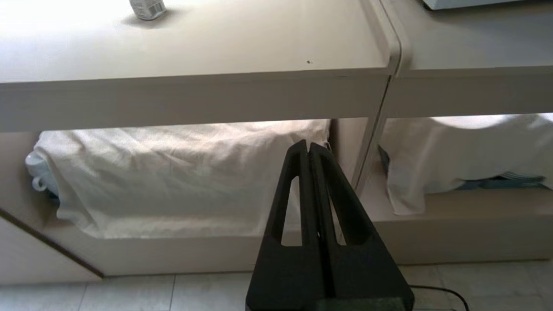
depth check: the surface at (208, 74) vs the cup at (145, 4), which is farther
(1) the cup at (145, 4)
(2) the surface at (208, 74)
(1) the cup at (145, 4)

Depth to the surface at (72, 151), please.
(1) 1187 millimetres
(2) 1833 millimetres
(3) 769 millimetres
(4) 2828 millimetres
(3) 769 millimetres

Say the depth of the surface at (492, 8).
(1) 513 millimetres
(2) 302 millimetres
(1) 513 millimetres

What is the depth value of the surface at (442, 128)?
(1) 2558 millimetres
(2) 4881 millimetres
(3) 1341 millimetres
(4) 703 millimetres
(4) 703 millimetres

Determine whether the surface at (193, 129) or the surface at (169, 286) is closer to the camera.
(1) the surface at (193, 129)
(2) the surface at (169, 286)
(1) the surface at (193, 129)

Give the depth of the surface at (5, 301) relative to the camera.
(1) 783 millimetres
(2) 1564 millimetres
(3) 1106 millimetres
(3) 1106 millimetres

